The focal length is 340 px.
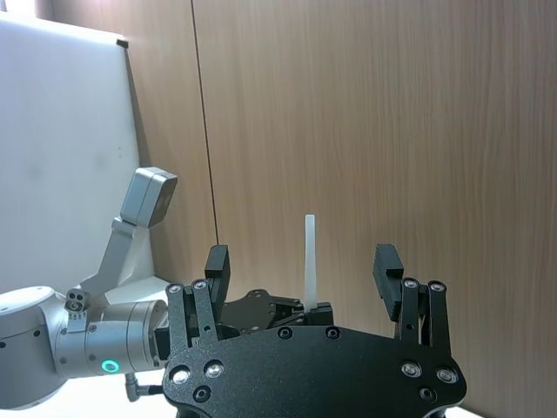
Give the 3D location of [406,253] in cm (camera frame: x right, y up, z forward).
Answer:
(16.3, -5.8, 44.2)

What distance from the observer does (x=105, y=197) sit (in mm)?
939

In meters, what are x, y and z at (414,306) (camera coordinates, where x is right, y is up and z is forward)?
(0.058, -0.042, 0.146)

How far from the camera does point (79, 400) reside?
51.7 cm

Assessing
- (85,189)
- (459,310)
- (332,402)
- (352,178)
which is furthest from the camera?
(85,189)

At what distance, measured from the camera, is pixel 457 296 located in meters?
0.402

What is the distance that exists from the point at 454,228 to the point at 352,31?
0.933 ft

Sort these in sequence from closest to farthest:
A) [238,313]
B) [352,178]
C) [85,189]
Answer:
[238,313]
[352,178]
[85,189]

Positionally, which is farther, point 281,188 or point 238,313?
point 281,188

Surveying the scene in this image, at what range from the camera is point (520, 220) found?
34.6 cm

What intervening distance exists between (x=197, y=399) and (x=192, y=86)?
74.1 cm

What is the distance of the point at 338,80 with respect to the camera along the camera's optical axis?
47.7 centimetres

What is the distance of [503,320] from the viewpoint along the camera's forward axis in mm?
370

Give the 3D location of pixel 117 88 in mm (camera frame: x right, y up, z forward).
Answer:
(-446, 331, 931)

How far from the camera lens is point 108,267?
0.854 feet

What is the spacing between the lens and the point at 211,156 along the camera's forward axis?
731mm

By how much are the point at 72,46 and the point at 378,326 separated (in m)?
0.940

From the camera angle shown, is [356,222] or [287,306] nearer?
[287,306]

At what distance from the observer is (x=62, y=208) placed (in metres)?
0.860

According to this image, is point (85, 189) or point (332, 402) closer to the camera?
point (332, 402)

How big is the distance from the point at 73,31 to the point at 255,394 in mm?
1026

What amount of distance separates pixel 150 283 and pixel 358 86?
0.826 meters

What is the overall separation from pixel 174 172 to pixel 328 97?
50.5 centimetres
